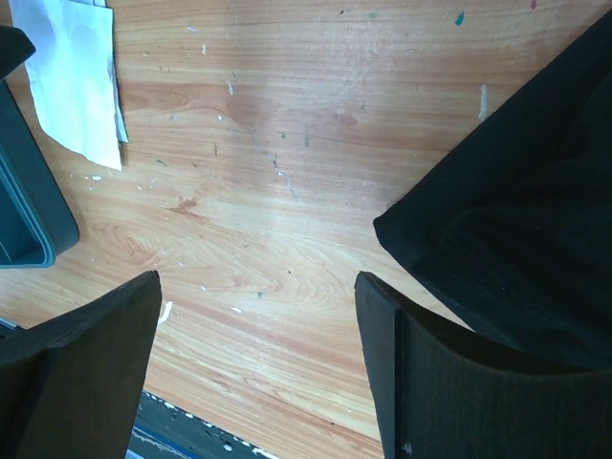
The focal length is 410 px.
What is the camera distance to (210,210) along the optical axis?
226 mm

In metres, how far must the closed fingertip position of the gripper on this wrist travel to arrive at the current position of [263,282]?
0.086

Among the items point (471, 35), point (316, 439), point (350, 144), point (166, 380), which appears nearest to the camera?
point (471, 35)

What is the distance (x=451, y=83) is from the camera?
147 millimetres

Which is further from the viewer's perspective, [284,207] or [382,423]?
[284,207]

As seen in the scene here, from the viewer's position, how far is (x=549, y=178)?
12.3 cm

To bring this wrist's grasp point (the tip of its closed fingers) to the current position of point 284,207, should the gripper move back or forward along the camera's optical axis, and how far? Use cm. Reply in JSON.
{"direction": "forward", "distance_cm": 5.5}

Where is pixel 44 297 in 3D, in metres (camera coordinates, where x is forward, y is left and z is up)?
(0.378, 0.253, -0.066)

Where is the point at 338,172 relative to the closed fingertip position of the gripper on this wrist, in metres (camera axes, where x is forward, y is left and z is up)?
(0.033, -0.032, 0.044)

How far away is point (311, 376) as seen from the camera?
252 millimetres

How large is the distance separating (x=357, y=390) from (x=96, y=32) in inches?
9.43

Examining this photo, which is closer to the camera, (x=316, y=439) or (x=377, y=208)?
(x=377, y=208)

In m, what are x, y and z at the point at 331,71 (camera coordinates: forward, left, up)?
(0.163, -0.010, 0.062)

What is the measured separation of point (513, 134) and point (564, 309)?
0.180ft

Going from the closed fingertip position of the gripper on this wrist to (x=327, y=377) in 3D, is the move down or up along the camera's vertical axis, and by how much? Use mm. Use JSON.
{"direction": "down", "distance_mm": 69}

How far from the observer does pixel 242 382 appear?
289mm

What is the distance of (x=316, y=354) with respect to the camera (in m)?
0.241

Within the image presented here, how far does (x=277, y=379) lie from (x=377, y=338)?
0.550 feet

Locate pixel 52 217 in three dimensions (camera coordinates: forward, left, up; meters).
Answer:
(0.273, 0.177, 0.008)

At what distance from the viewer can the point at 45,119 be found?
9.67 inches

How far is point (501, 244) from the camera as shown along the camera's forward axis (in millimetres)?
135

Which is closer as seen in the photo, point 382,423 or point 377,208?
point 382,423

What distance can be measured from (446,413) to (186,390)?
301 mm

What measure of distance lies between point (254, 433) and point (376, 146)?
0.247 m

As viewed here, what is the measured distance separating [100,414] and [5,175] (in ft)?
0.748

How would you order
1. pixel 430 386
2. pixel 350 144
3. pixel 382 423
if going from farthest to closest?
pixel 350 144 → pixel 382 423 → pixel 430 386

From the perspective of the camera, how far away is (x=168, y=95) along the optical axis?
203 millimetres
